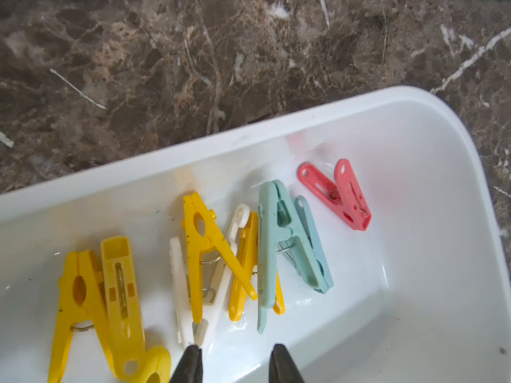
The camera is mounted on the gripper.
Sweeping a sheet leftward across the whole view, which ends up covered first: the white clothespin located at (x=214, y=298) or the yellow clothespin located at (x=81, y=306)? The white clothespin
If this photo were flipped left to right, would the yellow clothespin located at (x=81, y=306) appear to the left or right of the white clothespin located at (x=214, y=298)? Right
